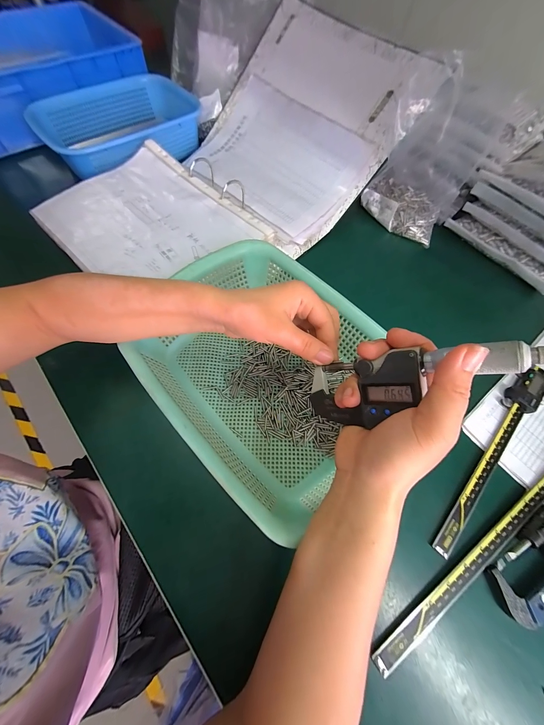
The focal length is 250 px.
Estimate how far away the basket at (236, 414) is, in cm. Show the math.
Edges: (121, 345), (320, 503)
Physical size ≈ 30.2 cm
Size in the image = √((320 − 121)² + (503 − 345)²) = 254 px
Depth = focal length × physical size ÷ size in the image = 250 × 30.2 ÷ 254 = 29.7 cm
